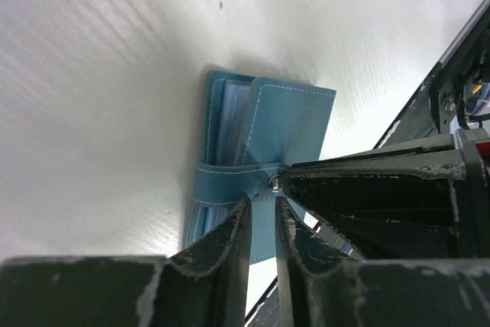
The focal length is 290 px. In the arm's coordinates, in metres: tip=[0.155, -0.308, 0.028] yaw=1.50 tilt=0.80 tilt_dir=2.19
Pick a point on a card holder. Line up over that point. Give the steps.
Card holder: pixel (283, 129)
Where the gripper would land: (254, 196)
Error right in the picture: about 0.022 m
Error up in the picture: about 0.032 m
Picture right, in the arm's axes = (cos(yaw), sin(yaw)) = (cos(1.50), sin(1.50)) = (0.071, 0.997)
Picture up, in the arm's axes = (-sin(yaw), cos(yaw)) = (-0.997, 0.071)
Move = error right * picture right + error up * picture up = 0.022 * (0.071, 0.997) + 0.032 * (-0.997, 0.071) = (-0.030, 0.024) m
Target = tip + move = (0.155, -0.308) + (-0.030, 0.024) = (0.125, -0.284) m
Distance to move = sqrt((-0.030)^2 + 0.024^2) = 0.038 m
Lined up already (within 0.02 m)? 0.038 >= 0.02, so no
